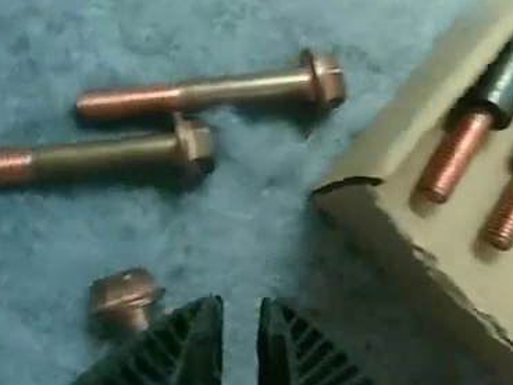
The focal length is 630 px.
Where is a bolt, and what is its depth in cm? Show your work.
Location: (314, 82)
Endpoints: (91, 91), (342, 78)
Size in the image = sqrt((342 - 91)**2 + (91 - 78)**2) = 251 px
Actual size ~ 7.0 cm
Distance = focal length * actual size / size in the image = 630 * 7.0 / 251 = 17.6 cm
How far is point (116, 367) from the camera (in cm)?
10.2
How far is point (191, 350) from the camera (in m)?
0.11
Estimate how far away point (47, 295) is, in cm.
16.8
